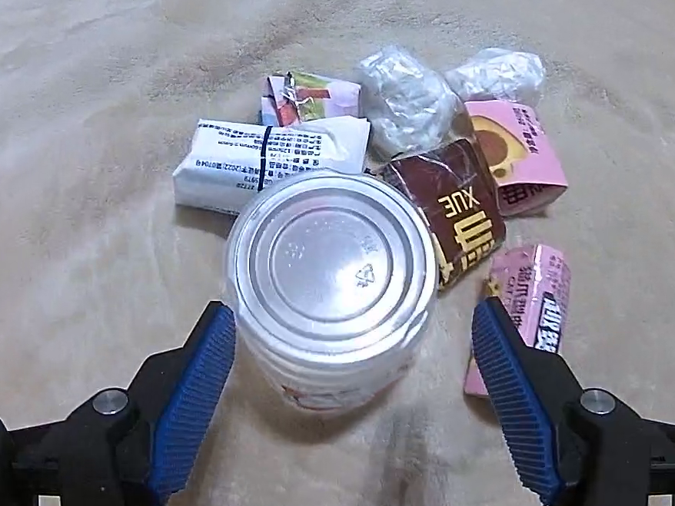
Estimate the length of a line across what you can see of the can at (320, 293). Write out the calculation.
True size ≈ 5.9 cm
Edges: (246, 346), (424, 219)
Apparent size = √((424 - 246)² + (346 - 219)²) = 219 px
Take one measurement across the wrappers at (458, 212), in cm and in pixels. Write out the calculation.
True size ≈ 5.4 cm
Edges: (424, 153), (485, 259)
Apparent size = √((485 - 424)² + (259 - 153)²) = 122 px
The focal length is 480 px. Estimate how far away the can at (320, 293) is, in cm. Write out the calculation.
Distance = focal length · true size / apparent size = 480 · 5.9 / 219 = 12.9 cm
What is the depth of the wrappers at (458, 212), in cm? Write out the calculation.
Distance = focal length · true size / apparent size = 480 · 5.4 / 122 = 21.2 cm
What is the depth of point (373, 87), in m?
0.24
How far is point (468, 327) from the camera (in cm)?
19.3
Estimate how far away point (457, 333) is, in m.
0.19
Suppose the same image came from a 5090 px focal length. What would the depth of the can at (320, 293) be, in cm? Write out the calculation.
Distance = focal length · true size / apparent size = 5090 · 5.9 / 219 = 137.1 cm
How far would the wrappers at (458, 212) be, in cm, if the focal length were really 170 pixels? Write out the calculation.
Distance = focal length · true size / apparent size = 170 · 5.4 / 122 = 7.5 cm
